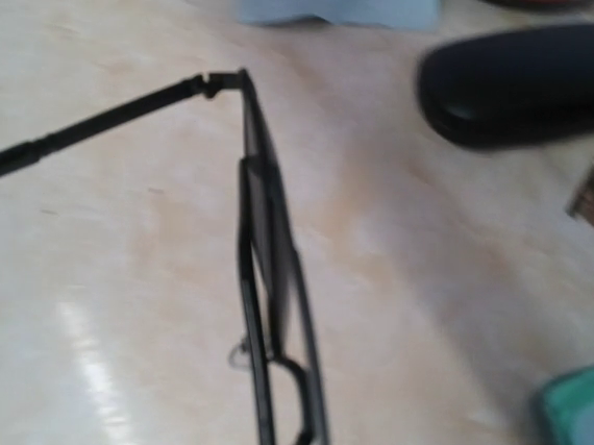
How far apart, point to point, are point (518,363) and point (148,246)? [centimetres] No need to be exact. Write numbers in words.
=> eighteen centimetres
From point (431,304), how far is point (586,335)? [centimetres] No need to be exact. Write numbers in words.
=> seven centimetres
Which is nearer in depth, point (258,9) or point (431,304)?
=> point (431,304)
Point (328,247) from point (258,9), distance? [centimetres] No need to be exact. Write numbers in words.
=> eighteen centimetres
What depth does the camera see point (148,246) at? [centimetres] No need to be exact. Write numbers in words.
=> twenty-six centimetres
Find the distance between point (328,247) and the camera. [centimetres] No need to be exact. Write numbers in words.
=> twenty-five centimetres
